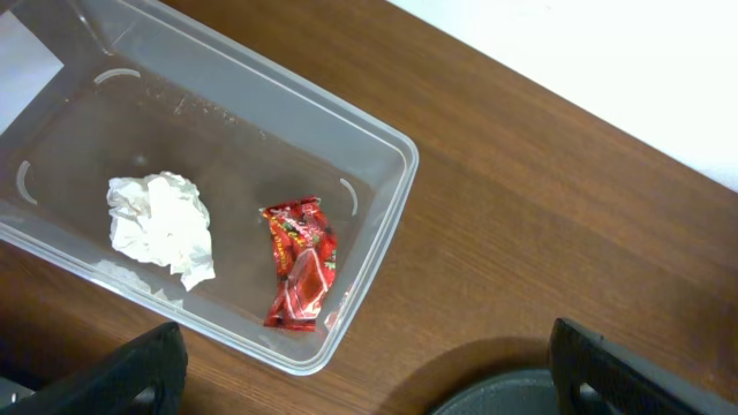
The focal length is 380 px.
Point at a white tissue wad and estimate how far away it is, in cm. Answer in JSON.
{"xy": [159, 234], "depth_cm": 29.7}
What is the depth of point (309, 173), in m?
0.366
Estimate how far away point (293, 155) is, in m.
0.367
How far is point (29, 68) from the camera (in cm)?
29.7
